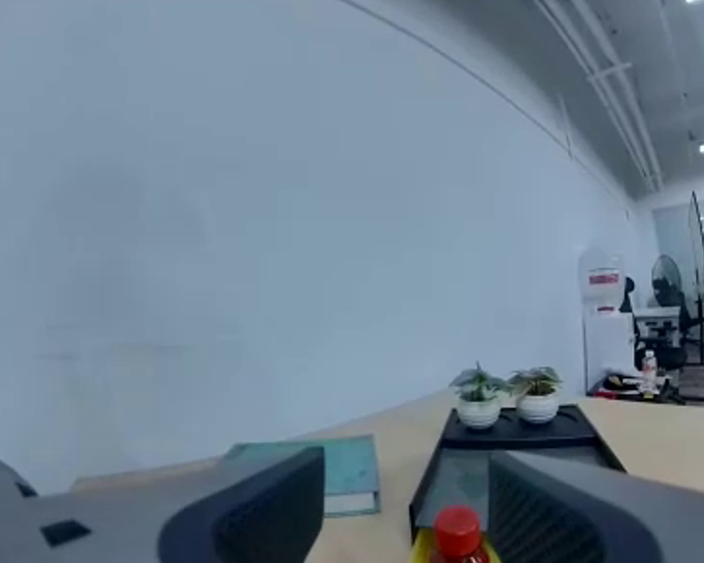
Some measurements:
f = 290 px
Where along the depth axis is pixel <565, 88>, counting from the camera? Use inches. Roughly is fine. 94 inches.
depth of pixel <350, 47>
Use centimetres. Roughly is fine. 91 centimetres.
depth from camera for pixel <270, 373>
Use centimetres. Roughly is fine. 64 centimetres.
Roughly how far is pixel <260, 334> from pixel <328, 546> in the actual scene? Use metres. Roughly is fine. 0.46 metres.
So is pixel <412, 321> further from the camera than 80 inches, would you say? No.
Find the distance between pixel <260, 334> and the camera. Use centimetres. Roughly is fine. 64 centimetres.
